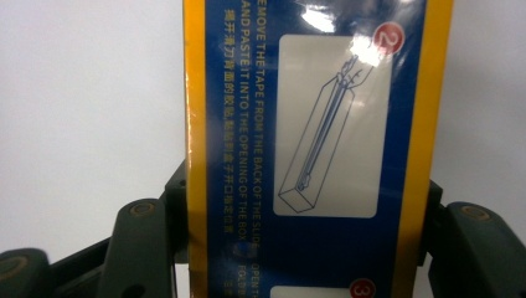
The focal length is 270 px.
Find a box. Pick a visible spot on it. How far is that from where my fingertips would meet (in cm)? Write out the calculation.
Where the fingertips would meet: at (283, 164), depth: about 11.2 cm
Box: at (314, 72), depth: about 6.4 cm
Forward = object depth - fingertip depth = 6.4 - 11.2 = -4.8 cm
Right of the fingertips: about 0.4 cm
Down from the fingertips: about -2.5 cm
Distance = sqrt(forward^2 + right^2 + down^2) = sqrt((-4.8)^2 + 0.4^2 + (-2.5)^2) = 5.4 cm
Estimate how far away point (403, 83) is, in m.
0.06
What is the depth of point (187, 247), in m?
0.07
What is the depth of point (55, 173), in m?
0.16
